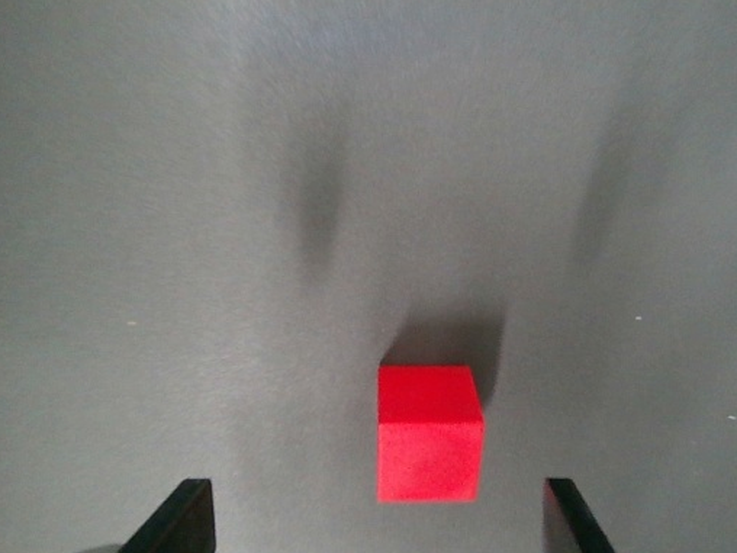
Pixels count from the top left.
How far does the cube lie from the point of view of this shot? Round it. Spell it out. Eighteen centimetres.
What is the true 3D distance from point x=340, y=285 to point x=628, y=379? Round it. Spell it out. Twelve centimetres.
